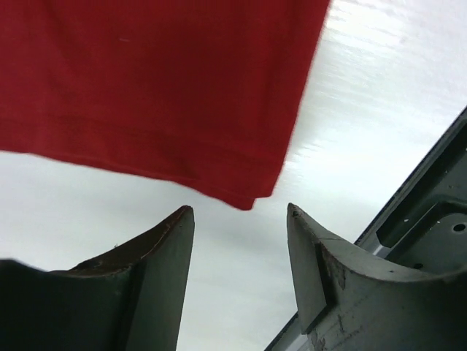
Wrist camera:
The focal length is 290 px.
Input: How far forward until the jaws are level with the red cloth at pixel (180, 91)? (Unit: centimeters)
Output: around 4.7cm
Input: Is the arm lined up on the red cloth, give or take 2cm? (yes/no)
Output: no
